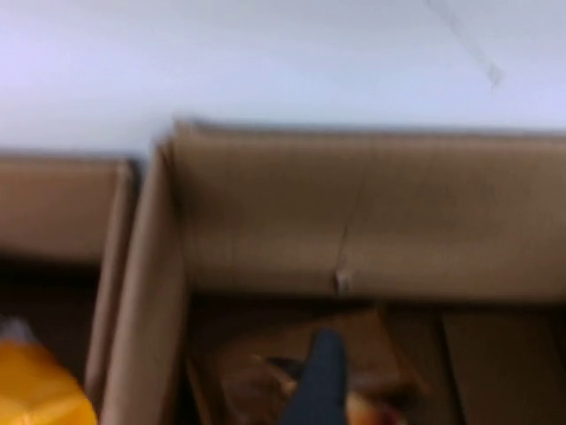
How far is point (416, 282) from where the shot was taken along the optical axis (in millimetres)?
351

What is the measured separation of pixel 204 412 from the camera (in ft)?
1.058

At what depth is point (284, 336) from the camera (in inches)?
13.73

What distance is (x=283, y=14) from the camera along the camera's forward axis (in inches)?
7.95

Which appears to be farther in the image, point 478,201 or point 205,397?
point 205,397

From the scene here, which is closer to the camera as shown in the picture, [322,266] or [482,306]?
[322,266]

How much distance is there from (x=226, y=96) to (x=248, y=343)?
0.173 meters

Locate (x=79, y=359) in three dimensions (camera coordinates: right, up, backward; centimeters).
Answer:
(-12.8, -8.5, -34.3)

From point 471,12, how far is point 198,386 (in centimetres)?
25.0

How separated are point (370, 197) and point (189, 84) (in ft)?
0.348

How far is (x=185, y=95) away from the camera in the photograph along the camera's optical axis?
0.772 feet

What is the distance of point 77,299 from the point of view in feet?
1.184

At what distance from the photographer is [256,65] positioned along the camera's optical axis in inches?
8.70

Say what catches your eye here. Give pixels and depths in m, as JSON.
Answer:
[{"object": "blurred brown-orange snack", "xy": [256, 386], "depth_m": 0.332}]

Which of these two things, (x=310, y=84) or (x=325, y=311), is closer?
(x=310, y=84)

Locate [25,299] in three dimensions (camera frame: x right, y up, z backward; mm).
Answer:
(-169, -50, -358)

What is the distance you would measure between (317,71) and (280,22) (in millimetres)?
28

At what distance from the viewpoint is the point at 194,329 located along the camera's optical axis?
352mm
